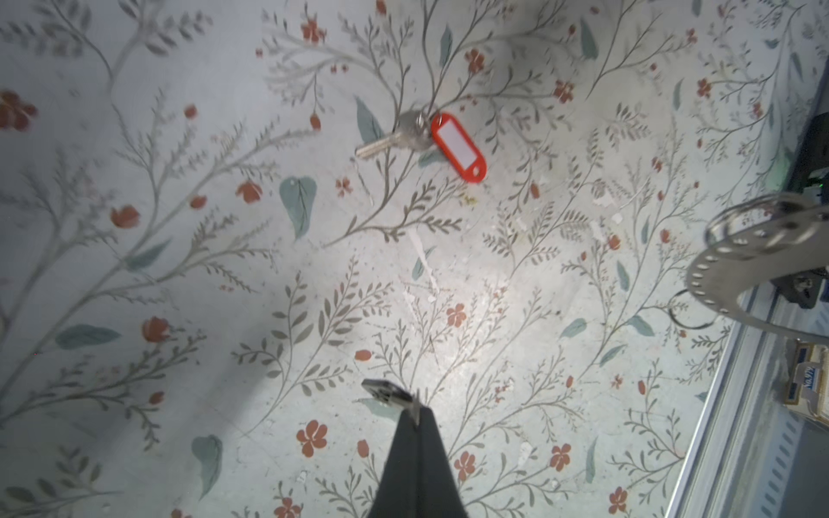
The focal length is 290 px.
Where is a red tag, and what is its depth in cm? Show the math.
Location: (450, 135)
Endpoints: (434, 115), (482, 179)
Size in the image = √((482 − 434)² + (179 − 115)²) = 80 px
Physical size ≈ 5.0 cm
Depth = focal length × physical size / size in the image = 290 × 5.0 / 80 = 18.1 cm
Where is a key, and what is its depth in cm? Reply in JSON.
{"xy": [412, 135], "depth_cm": 18.5}
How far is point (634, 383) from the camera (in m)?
0.227
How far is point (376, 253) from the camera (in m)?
0.175
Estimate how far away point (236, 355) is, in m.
0.151
